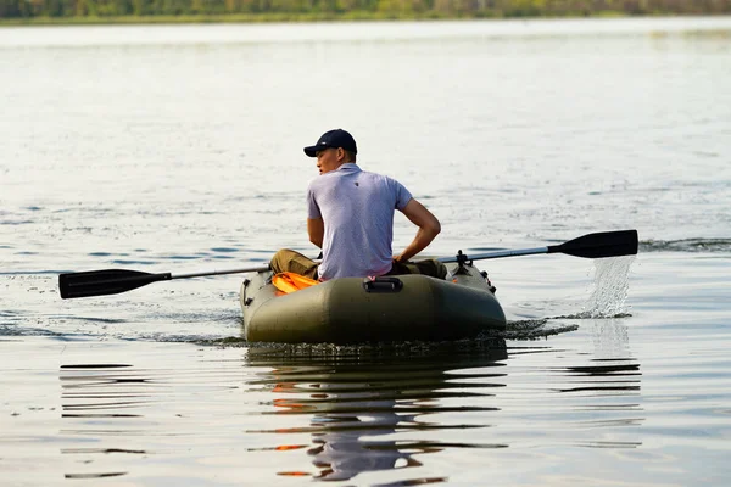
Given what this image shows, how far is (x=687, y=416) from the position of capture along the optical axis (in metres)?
14.5

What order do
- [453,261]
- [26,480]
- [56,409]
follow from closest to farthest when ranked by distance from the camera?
1. [26,480]
2. [56,409]
3. [453,261]

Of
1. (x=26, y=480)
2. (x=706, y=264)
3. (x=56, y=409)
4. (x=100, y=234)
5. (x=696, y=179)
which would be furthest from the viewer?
(x=696, y=179)

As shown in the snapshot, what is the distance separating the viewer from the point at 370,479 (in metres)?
12.2

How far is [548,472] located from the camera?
41.0 feet

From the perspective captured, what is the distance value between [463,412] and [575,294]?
9648 millimetres

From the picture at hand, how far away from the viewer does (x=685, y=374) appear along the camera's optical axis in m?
16.8

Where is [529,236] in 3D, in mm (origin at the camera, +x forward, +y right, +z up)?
(30797, 1662, 68)

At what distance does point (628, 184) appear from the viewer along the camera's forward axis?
133ft

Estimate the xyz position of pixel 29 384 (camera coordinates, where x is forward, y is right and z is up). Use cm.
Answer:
(1719, -190, -80)

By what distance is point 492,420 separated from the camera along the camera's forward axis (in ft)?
47.1

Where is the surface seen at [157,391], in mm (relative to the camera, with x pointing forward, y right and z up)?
(16406, -1123, -800)

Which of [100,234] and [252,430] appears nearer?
[252,430]

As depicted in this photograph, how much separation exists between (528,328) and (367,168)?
25.5 m

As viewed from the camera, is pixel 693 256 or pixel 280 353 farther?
pixel 693 256

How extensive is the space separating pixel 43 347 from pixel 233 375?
2718mm

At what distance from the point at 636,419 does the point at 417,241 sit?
4.76 meters

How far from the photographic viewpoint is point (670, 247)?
2894 cm

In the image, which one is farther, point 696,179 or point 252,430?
point 696,179

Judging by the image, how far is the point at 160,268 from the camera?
27625mm

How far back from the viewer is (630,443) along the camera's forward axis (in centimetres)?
1339

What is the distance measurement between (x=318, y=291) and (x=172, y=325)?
370cm

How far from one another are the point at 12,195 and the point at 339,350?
20736 millimetres
